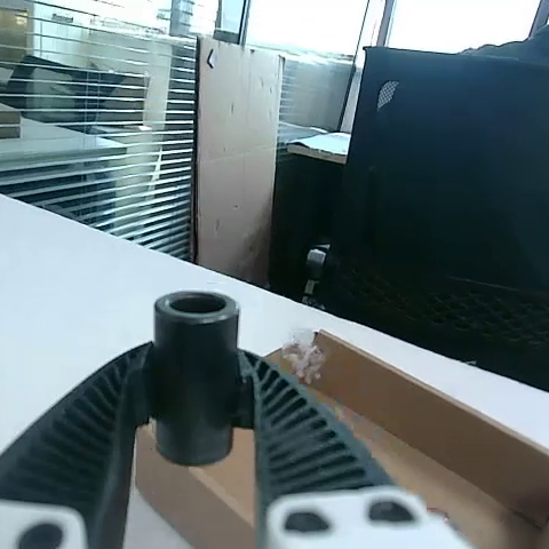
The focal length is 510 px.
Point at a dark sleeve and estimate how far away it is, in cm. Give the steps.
Position in the image: (197, 344)
Edge pixels: (154, 378), (239, 377)
Span in the image = √((239 - 154)² + (378 - 377)²) = 85 px
Physical span ≈ 1.9 cm
Distance from the camera = focal length · physical span / span in the image = 510 · 1.9 / 85 = 11.4 cm
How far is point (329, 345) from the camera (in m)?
0.31
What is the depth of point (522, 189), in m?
0.54
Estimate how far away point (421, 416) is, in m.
0.28
